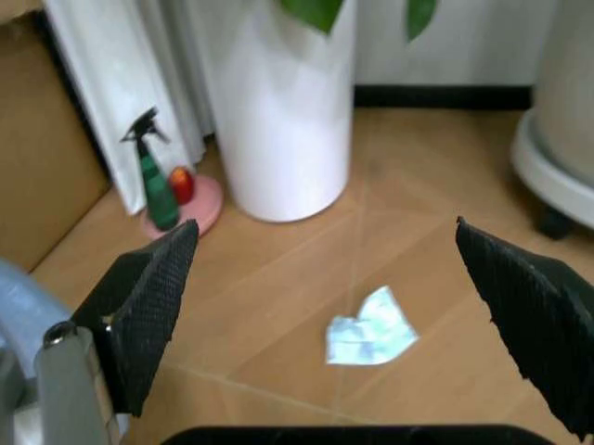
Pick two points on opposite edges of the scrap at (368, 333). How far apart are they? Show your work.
True span ≈ 16.2 cm
Edge pixels: (327, 360), (403, 312)
Span in the image = √((403 - 327)² + (360 - 312)²) = 90 px
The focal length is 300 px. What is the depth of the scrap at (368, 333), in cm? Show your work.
Distance = focal length × true span / span in the image = 300 × 16.2 / 90 = 54.0 cm
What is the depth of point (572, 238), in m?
0.63
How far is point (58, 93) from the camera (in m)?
0.77
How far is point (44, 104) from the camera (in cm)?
74.2
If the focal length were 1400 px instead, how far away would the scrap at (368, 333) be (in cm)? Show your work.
Distance = focal length × true span / span in the image = 1400 × 16.2 / 90 = 252.0 cm
